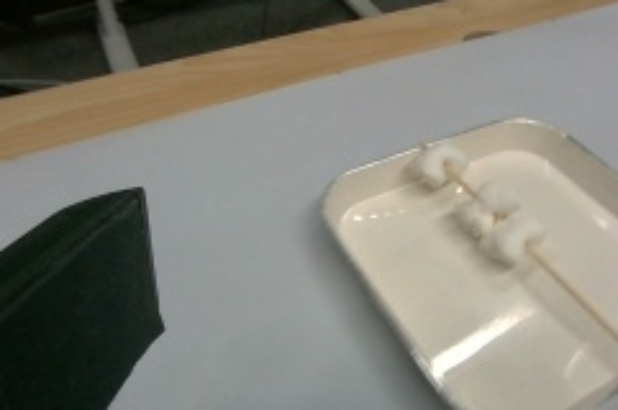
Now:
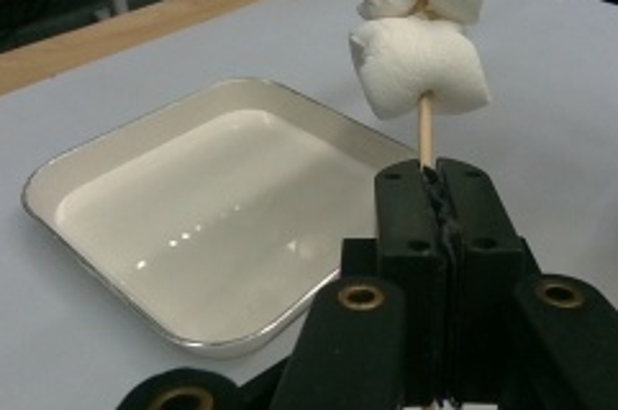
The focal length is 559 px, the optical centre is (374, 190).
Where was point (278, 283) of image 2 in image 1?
[552, 367]
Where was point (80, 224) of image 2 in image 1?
[363, 243]
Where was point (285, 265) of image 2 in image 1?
[561, 348]
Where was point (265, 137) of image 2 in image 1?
[543, 188]
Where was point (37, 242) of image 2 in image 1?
[322, 249]
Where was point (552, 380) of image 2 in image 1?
on the gripper
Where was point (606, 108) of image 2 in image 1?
out of view
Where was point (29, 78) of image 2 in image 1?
[311, 64]
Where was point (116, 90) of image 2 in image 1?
[396, 100]
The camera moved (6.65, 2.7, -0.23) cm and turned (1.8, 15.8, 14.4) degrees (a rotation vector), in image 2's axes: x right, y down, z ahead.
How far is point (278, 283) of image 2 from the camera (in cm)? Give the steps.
Same point in image 1: (552, 367)
Lens distortion: small
Corrected for the turn = (552, 367) rotated by (-1.8, -15.8, -14.4) degrees = (433, 347)
Disparity in x = 433 - 278 = 155 px
Pixels from centre = 433 - 374 = 59 px
Depth = (focal length × move right - pixels from centre × move ahead) / disparity = (559 × 6.65 - 59 × (-0.23)) / 155 = (3717.35 - (-13.57)) / 155 = 3730.92 / 155 = 24.1 cm
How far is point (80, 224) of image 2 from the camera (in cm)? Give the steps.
Same point in image 1: (363, 243)
Lens distortion: small
Corrected for the turn = (363, 243) rotated by (-1.8, -15.8, -14.4) degrees = (222, 284)
Disparity in x = 222 - 80 = 142 px
Pixels from centre = 222 - 374 = -152 px
Depth = (focal length × move right - pixels from centre × move ahead) / disparity = (559 × 6.65 - (-152) × (-0.23)) / 142 = (3717.35 - 34.96) / 142 = 3682.39 / 142 = 25.9 cm
